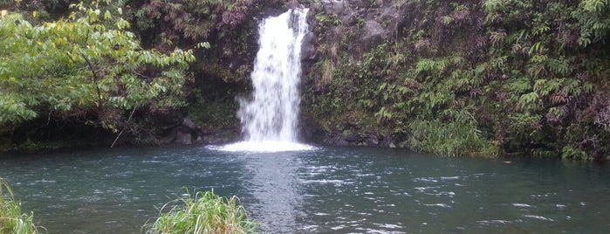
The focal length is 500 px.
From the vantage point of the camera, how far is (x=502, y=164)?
13.3m

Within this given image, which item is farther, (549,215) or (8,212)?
(549,215)

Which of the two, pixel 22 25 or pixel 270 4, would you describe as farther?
pixel 270 4

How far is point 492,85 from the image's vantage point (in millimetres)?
15672

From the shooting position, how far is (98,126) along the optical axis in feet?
60.5

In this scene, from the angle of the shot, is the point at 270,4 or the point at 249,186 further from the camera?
the point at 270,4

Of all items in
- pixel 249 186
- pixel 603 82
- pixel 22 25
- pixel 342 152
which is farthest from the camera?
pixel 342 152

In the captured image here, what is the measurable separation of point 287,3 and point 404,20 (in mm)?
5522

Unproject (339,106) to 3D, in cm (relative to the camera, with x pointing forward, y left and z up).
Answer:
(1867, -127, 37)

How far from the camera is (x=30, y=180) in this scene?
11555mm

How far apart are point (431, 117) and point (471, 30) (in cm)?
325

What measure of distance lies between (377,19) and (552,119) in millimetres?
7992

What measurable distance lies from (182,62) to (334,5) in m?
13.9

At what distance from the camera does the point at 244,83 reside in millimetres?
19969

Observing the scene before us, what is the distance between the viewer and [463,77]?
16.2 m

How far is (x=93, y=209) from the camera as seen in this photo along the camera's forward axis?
8.66 meters

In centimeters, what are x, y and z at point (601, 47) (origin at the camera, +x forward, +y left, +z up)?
(1397, -829, 194)

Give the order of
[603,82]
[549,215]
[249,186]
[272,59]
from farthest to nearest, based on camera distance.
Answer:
[272,59] > [603,82] > [249,186] > [549,215]

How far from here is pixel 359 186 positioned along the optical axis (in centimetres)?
1073

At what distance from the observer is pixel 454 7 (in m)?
17.2

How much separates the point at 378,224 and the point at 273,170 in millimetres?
5357

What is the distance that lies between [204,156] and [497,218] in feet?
31.9

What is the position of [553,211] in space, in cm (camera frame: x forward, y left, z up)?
(833, -414, -158)
